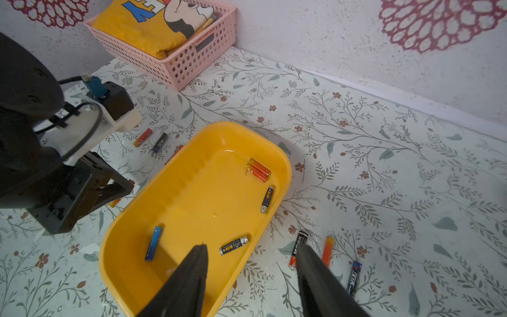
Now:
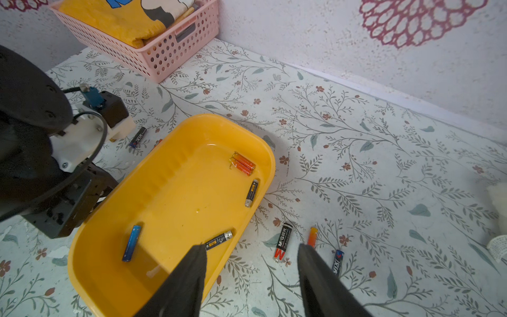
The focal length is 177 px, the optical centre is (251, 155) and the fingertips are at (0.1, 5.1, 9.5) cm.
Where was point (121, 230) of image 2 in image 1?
[144, 230]
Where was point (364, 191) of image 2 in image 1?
[383, 201]
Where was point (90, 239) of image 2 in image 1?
[117, 238]
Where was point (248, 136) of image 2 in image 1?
[263, 143]
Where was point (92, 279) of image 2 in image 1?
[119, 275]
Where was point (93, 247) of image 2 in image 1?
[120, 245]
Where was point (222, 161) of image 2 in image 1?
[238, 167]
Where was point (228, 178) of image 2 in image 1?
[244, 184]
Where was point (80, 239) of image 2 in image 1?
[109, 238]
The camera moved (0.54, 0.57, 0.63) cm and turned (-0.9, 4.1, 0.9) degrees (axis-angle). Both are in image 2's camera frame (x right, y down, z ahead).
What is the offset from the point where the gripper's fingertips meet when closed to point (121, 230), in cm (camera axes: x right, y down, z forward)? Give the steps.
Same point in image 1: (144, 230)
Lens distortion: small
Without the rotation = (144, 230) rotated by (0.9, -4.1, -0.9) degrees = (128, 232)
Disparity in x = 128 - 121 = 7 px, too small to triangulate
Depth ≈ 24.7 cm
Right of the camera ≈ -18.1 cm
Down from the camera ≈ 9.8 cm
Offset = (right, down, depth) - fingertips = (-18.1, 9.8, 24.7) - (0.1, 5.1, 9.5) = (-18.2, 4.7, 15.2) cm
Would the fingertips close on that exact spot? no
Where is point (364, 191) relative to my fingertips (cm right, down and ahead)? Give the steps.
Same point in image 1: (383, 201)
Lens distortion: small
Without the rotation = (383, 201) rotated by (0.9, -4.1, -0.9) degrees = (364, 194)
Disparity in y = 194 - 191 = 3 px, too small to triangulate
Depth ≈ 28.9 cm
Right of the camera ≈ 18.4 cm
Down from the camera ≈ 5.5 cm
Offset = (right, down, depth) - fingertips = (18.4, 5.5, 28.9) - (0.1, 5.1, 9.5) = (18.3, 0.4, 19.4) cm
Would the fingertips close on that exact spot? no
